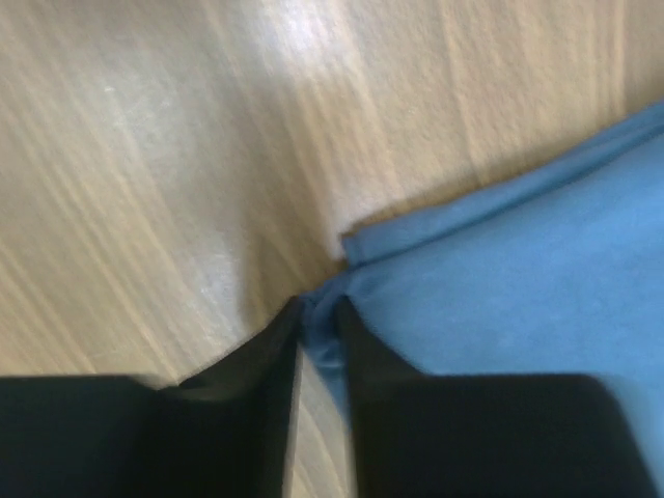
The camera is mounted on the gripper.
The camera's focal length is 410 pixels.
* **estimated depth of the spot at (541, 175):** 136mm.
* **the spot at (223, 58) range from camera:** 122mm.
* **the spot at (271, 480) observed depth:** 79mm.
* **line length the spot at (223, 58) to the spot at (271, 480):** 113mm.
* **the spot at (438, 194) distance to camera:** 142mm.
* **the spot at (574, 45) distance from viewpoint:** 129mm.
